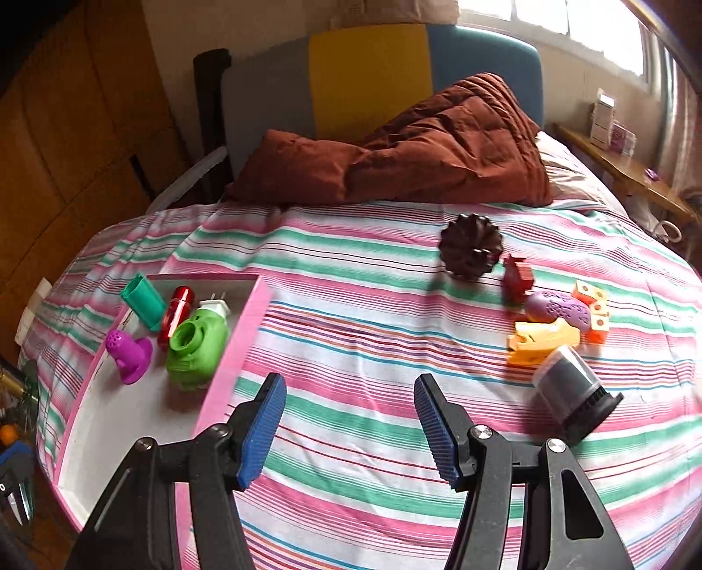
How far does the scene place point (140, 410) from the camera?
18.3 cm

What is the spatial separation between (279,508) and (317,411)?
77 mm

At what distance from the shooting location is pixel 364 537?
11.9 centimetres

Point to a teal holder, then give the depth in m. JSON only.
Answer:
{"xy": [143, 302], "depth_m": 0.221}

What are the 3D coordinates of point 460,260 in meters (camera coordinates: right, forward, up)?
(0.099, 0.224, 0.041)

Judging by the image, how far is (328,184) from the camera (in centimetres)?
31.9

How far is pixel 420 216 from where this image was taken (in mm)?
310

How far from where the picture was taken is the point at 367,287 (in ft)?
0.817

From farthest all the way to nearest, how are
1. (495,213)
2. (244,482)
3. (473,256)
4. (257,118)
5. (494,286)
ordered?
(257,118) → (495,213) → (494,286) → (473,256) → (244,482)

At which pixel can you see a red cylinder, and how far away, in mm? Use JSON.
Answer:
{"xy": [176, 313], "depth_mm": 222}

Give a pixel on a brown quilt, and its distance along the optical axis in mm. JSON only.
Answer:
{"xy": [417, 149], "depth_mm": 296}

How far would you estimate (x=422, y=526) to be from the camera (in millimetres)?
120

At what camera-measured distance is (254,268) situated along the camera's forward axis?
282 mm

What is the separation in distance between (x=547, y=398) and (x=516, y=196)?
0.953 ft

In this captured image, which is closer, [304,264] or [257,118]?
[304,264]

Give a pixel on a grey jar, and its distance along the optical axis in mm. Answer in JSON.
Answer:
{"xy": [571, 395], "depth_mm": 124}

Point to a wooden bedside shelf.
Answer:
[632, 175]

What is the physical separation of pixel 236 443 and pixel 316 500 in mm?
107

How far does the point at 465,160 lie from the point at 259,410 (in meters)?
0.369

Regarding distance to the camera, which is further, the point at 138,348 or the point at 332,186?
the point at 332,186

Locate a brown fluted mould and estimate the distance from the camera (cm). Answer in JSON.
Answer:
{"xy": [470, 252], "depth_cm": 21.1}

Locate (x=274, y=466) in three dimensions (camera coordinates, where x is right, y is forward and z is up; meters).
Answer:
(-0.050, 0.154, -0.107)

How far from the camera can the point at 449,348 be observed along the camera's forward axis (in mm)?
199
